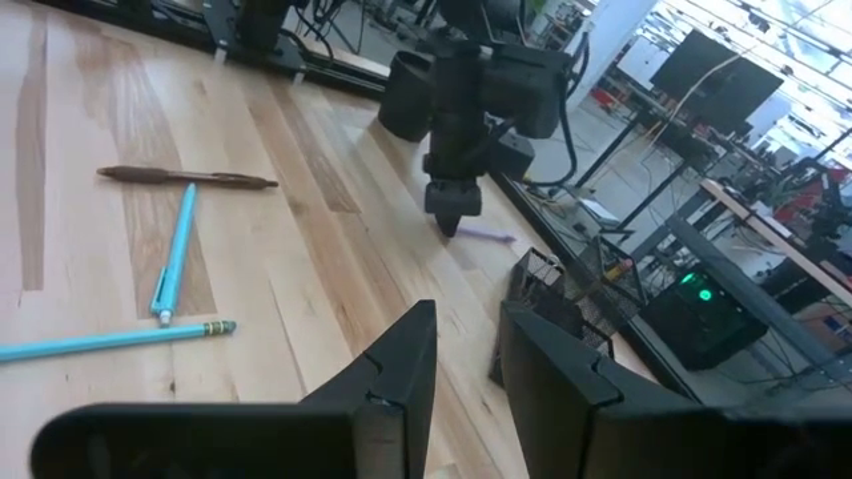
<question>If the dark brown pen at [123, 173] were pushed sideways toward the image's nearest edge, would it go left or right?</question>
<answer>left</answer>
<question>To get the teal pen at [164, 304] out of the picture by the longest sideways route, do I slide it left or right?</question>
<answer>right</answer>
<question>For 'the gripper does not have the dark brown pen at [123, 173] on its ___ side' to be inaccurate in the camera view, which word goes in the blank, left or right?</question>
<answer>left</answer>
